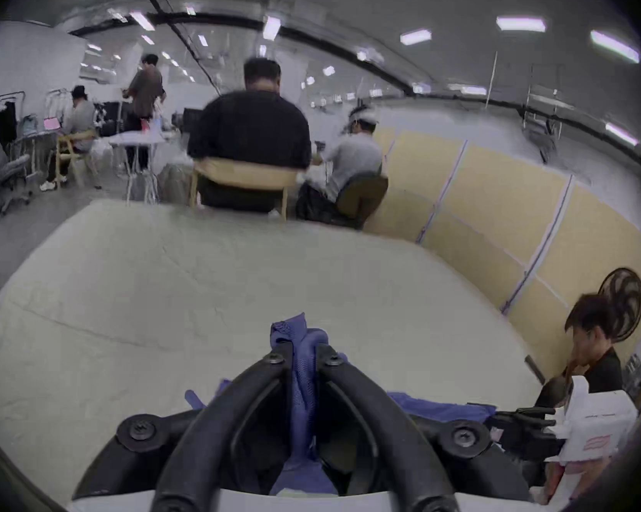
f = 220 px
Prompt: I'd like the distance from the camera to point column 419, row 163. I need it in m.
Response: 1.978

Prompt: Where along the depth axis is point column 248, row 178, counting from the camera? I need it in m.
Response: 0.865

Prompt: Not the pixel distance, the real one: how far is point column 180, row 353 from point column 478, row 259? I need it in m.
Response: 1.813

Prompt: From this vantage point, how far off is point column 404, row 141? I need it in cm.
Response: 217.1

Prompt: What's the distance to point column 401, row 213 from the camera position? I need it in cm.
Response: 217.6

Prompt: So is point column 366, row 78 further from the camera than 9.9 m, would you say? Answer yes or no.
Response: no

